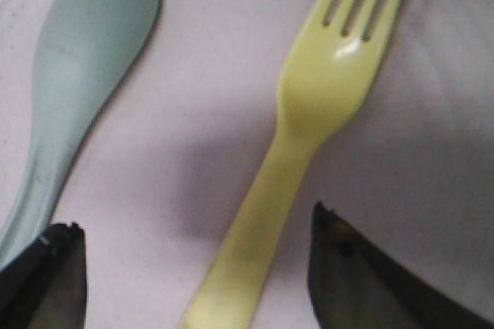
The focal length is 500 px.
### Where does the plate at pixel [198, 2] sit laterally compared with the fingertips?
right: 0.001m

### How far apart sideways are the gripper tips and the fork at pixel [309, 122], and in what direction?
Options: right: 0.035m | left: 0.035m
right: 0.035m

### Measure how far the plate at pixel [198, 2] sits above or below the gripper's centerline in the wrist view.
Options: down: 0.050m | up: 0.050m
up: 0.050m

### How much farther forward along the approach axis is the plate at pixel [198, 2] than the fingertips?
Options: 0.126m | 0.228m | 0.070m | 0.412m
0.070m

